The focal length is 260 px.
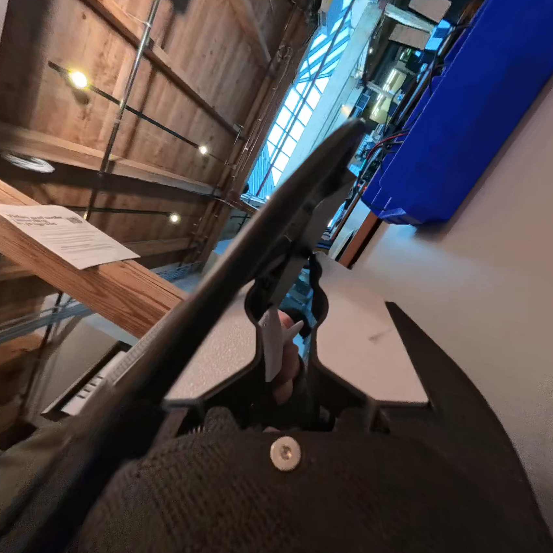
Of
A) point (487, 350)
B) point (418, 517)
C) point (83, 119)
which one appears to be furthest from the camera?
point (83, 119)

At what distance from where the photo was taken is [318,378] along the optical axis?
72mm

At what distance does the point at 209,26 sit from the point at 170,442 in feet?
15.466

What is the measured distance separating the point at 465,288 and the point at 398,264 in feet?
0.669

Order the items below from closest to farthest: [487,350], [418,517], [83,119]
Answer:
1. [418,517]
2. [487,350]
3. [83,119]

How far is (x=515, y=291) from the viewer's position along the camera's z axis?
16.8 centimetres

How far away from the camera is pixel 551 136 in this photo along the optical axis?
8.62 inches

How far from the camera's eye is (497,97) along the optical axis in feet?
0.932

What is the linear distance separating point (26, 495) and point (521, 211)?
0.456 meters

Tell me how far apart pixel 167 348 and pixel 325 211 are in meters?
0.089

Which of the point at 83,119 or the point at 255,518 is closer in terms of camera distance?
the point at 255,518

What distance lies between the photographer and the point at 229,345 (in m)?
0.078

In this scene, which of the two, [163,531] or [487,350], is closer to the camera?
[163,531]

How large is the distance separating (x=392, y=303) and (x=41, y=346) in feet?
15.195

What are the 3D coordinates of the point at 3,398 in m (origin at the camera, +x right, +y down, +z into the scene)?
(-3.567, 1.604, 3.619)

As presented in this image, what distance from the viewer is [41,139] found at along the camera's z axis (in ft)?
7.202

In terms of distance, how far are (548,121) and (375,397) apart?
341 millimetres

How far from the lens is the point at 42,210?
1.094m

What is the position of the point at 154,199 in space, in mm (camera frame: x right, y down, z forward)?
(-1946, -1231, 4257)

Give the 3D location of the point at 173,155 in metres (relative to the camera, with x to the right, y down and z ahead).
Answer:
(-1.570, -1.878, 4.075)

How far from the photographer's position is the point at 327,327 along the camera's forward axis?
0.272ft

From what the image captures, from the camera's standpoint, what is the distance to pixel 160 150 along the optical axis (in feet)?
12.473
